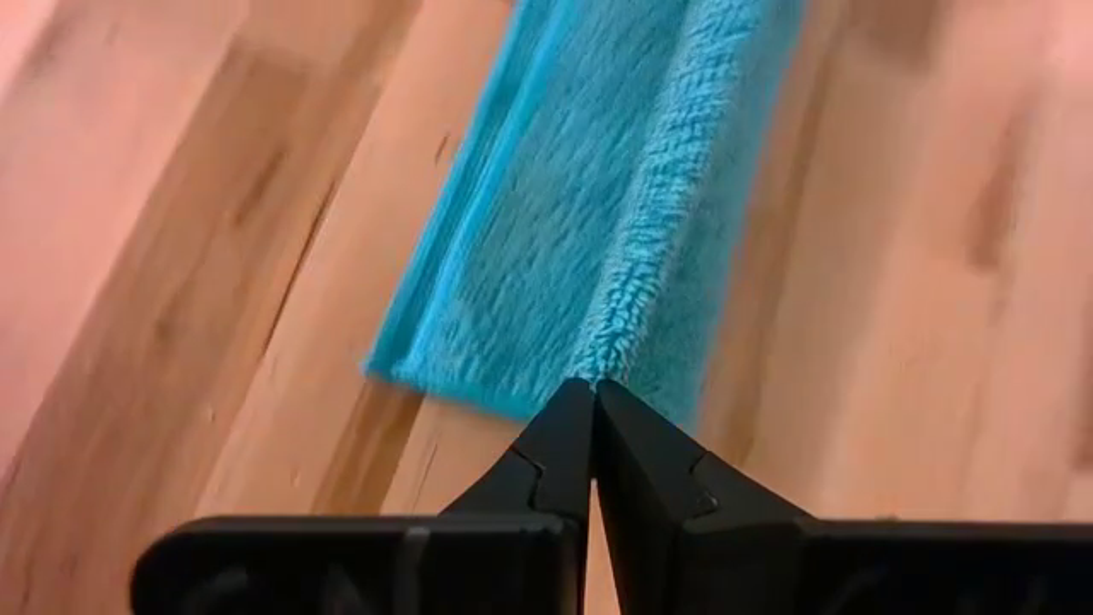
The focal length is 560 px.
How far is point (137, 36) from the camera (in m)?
0.157
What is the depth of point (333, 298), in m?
0.157
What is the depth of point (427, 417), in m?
0.158
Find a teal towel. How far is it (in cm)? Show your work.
Location: (564, 284)
Opposite edges: (458, 156), (738, 231)
Size in pixels = sqrt((738 - 458)^2 + (231 - 156)^2) = 290 px
Actual size ≈ 9.4 cm
Distance = focal length * actual size / size in pixels = 560 * 9.4 / 290 = 18.2 cm
